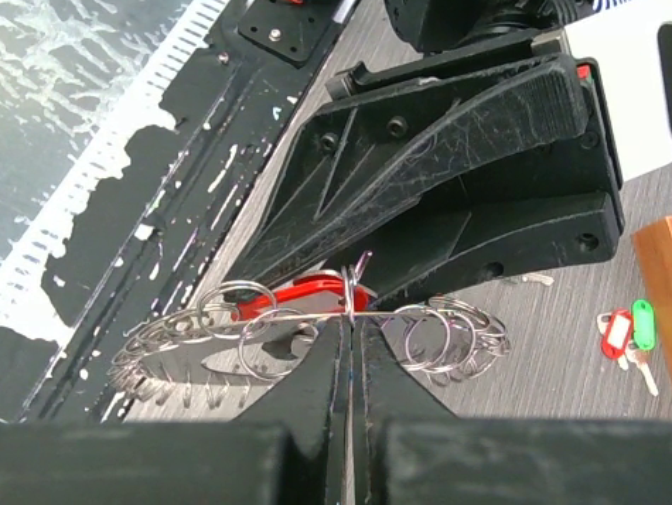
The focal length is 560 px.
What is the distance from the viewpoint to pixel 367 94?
0.20 m

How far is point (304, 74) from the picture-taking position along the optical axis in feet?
1.71

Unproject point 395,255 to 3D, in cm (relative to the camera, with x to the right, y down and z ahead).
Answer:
(2.1, 0.1, 19.3)

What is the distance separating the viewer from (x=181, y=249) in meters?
0.44

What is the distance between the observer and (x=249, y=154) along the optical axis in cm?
48.2

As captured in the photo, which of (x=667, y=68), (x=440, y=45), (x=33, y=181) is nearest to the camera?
(x=667, y=68)

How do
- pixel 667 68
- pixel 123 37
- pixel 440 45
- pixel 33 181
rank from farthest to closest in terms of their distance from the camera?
1. pixel 123 37
2. pixel 33 181
3. pixel 440 45
4. pixel 667 68

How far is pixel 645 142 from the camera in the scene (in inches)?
7.08

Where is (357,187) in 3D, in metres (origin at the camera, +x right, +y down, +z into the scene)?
(0.007, -0.021, 0.181)

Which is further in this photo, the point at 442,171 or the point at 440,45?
the point at 440,45

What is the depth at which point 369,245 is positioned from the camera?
0.20 meters

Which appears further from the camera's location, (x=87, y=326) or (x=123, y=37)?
(x=123, y=37)

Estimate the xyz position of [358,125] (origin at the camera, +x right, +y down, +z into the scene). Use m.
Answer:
(0.008, -0.044, 0.195)

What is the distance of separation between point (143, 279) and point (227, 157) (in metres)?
0.12

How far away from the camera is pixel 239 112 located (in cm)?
49.3

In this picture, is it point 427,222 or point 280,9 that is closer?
point 427,222

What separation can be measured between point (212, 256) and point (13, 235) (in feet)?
0.48

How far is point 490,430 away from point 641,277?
56.4 cm

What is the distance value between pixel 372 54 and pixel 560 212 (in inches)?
16.18

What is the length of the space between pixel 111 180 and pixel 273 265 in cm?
32.3

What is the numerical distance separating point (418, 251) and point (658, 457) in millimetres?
160

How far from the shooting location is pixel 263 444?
37 millimetres

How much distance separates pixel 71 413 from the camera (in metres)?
0.39
